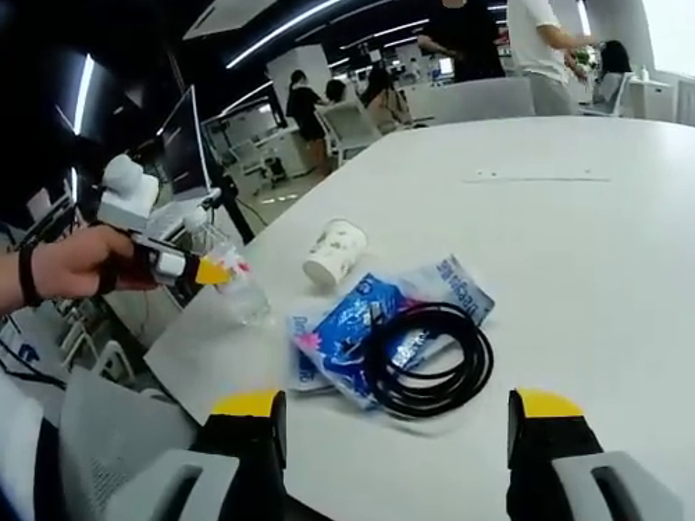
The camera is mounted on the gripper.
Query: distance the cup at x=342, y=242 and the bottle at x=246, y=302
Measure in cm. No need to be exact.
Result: 15 cm
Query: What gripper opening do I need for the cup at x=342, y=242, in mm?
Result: 58 mm
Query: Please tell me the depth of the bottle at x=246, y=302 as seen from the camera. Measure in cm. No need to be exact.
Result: 34 cm
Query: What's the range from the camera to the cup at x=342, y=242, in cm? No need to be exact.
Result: 39 cm
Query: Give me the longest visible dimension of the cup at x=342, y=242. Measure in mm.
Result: 95 mm
